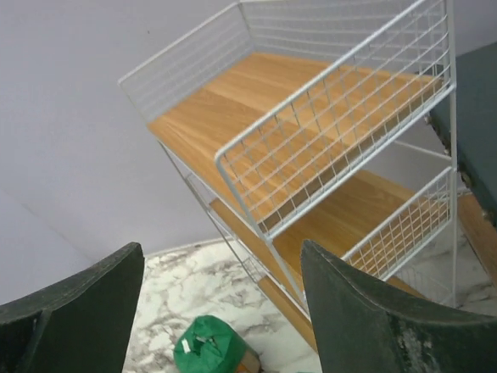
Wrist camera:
[request] Report the distance the top tier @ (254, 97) lies ahead of the fingertips along the gripper's heading. A rough figure will do.
[reply] 259 millimetres
[request] Which direction and how far sideways to align the fingertips with the top tier? A rough figure will do.
[reply] right: 32 millimetres
